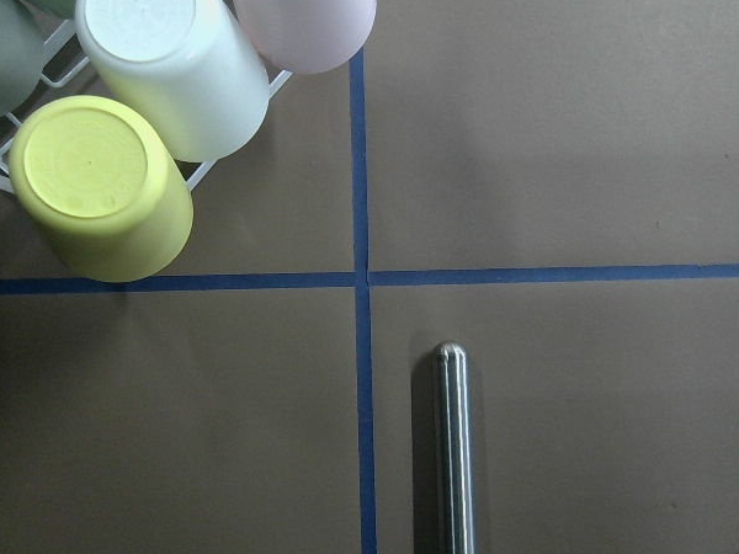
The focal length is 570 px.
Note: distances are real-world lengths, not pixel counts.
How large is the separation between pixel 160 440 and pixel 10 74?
0.23 meters

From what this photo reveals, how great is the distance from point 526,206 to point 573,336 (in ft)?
0.31

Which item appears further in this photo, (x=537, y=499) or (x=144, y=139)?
(x=537, y=499)

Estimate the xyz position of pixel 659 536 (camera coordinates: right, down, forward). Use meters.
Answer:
(0.195, 0.174, 0.382)

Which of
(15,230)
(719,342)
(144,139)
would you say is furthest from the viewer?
(719,342)

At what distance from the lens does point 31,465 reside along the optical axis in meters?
0.36

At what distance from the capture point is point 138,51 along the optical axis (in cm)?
22.3

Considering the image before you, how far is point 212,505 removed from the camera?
0.36m

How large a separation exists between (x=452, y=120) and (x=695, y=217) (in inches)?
7.16

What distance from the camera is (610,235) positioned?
1.292ft

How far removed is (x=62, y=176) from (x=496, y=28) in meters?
0.30

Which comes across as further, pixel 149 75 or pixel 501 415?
pixel 501 415

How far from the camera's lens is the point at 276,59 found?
0.30 meters

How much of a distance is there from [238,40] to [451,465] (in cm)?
27.1

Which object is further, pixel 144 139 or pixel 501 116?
pixel 501 116

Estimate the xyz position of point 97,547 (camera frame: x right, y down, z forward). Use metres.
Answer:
(-0.172, 0.171, 0.359)

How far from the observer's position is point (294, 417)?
0.37m

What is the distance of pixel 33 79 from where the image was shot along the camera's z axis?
0.31 m

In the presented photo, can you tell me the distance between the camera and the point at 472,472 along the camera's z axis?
363 mm

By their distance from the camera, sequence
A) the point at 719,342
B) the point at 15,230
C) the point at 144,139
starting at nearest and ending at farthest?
the point at 144,139 < the point at 15,230 < the point at 719,342

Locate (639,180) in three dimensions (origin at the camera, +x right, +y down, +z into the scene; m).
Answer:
(0.187, -0.067, 0.398)

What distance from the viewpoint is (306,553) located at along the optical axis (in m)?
0.37

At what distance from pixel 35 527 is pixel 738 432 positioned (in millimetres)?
467
